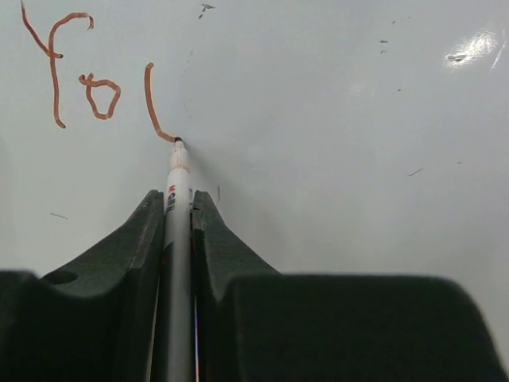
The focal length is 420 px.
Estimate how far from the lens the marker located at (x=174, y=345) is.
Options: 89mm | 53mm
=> 89mm
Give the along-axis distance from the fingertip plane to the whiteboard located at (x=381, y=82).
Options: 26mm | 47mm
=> 47mm
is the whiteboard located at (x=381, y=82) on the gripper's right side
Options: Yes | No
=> Yes
